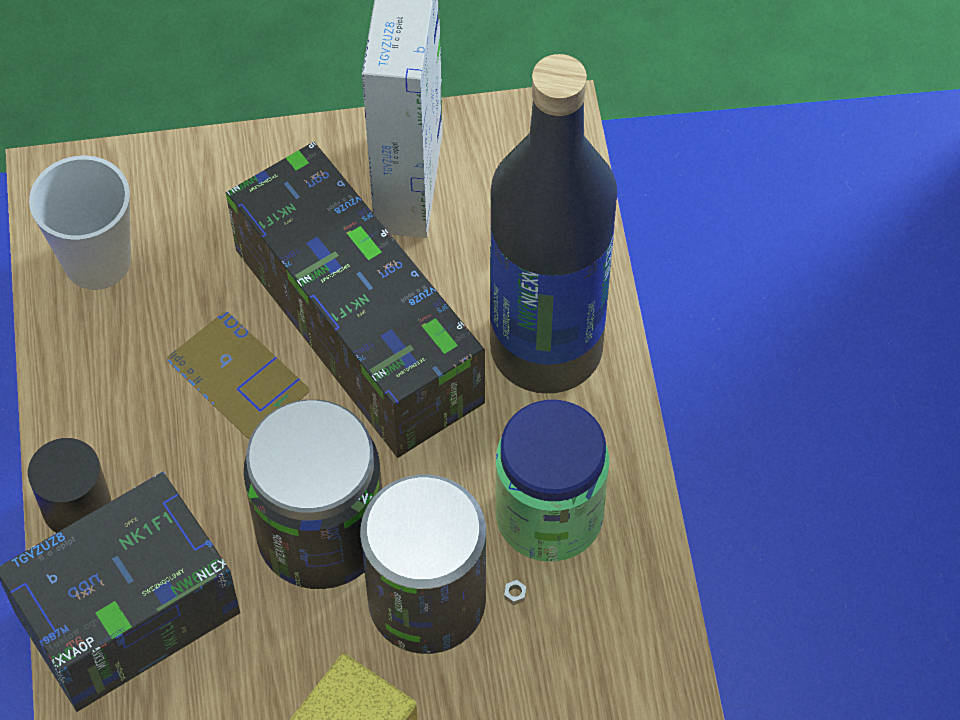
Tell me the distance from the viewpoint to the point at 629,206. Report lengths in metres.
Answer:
Close to 1.59 meters.
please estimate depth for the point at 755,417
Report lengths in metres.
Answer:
Maybe 1.51 meters.
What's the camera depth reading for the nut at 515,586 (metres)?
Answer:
Roughly 1.44 meters.
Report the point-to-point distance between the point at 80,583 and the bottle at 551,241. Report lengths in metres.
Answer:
I get 0.35 meters.
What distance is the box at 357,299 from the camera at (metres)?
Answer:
1.46 meters from the camera.
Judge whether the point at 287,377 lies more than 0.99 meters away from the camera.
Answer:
yes
